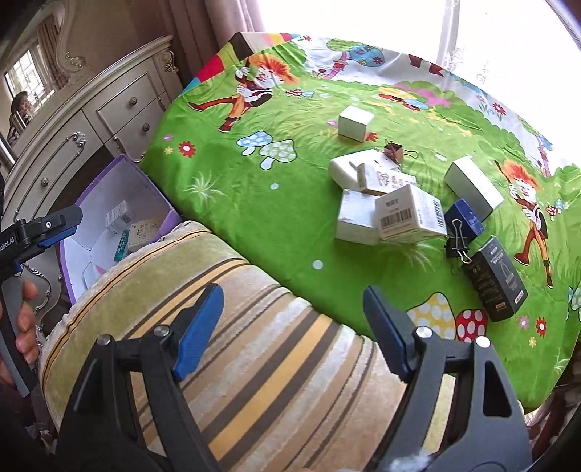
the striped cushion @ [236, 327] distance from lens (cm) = 12.3
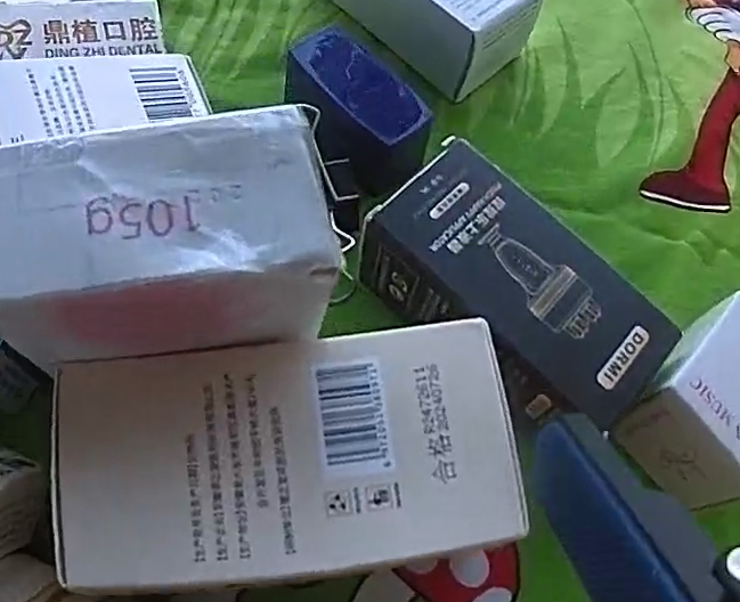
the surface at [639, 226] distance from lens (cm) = 23.2
